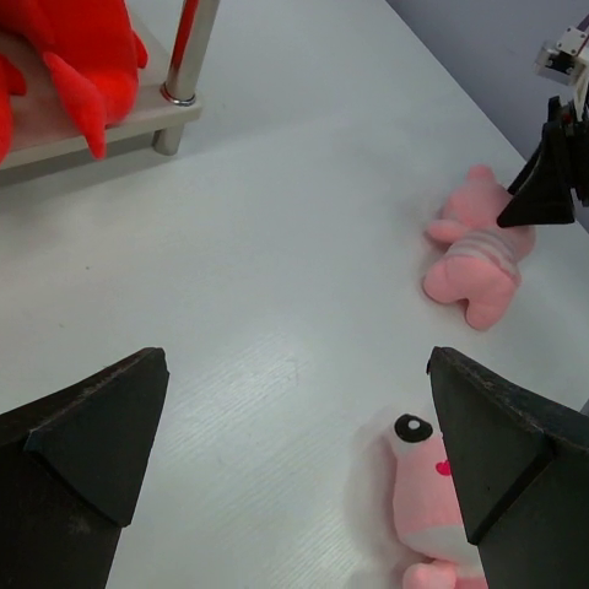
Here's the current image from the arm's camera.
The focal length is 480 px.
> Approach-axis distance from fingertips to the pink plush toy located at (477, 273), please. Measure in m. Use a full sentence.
Counting only the direction the gripper points, the pink plush toy located at (477, 273) is ahead of the jaw tips by 0.242 m.
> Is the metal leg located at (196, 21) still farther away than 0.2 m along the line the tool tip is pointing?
yes
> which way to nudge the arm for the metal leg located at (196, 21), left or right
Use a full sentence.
Measured against the claw, the metal leg located at (196, 21) lies left.
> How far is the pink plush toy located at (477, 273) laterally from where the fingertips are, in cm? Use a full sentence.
The lateral shift required before the jaws line up with the pink plush toy located at (477, 273) is 16.8 cm right.
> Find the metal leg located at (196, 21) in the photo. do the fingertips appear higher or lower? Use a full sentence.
The fingertips are lower in the photo.
